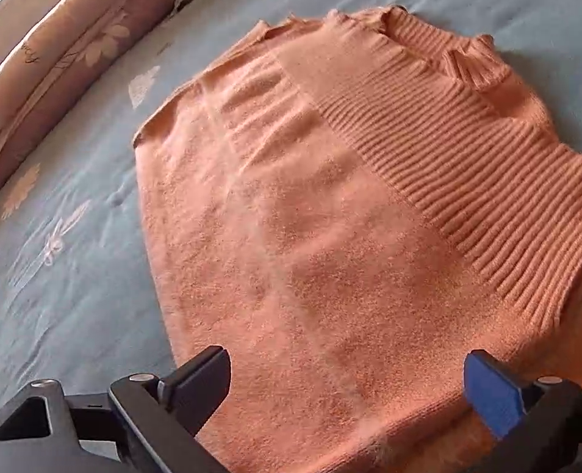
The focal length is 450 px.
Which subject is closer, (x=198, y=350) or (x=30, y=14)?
(x=198, y=350)

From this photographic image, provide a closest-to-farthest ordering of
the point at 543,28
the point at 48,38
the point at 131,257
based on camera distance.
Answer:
the point at 543,28, the point at 131,257, the point at 48,38

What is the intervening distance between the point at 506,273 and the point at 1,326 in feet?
2.14

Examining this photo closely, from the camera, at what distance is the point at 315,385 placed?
21.2cm

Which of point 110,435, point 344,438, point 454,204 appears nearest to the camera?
point 110,435

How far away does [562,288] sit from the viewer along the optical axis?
0.17m

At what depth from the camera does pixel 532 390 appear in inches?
3.30

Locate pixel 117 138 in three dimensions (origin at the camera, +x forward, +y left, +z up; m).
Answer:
(0.627, 0.258, 0.143)

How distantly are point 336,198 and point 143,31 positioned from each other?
2.912ft

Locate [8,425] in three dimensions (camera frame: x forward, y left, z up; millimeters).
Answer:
(69, 55, -35)

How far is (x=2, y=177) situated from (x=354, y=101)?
1037mm

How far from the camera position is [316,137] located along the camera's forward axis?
0.32 meters

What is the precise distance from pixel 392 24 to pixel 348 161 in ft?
0.58

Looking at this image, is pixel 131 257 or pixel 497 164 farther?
pixel 131 257

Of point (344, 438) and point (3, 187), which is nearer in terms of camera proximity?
point (344, 438)

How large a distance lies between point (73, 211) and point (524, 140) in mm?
564

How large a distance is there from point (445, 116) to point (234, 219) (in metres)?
0.16

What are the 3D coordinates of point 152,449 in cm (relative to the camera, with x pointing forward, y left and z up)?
(6.6, 2.3, -3.4)

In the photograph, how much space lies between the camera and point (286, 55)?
1.389ft

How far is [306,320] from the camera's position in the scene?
23.5 cm

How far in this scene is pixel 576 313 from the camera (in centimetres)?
16.4

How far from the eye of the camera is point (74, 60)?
92.3cm

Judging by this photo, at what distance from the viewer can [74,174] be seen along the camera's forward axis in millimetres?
664
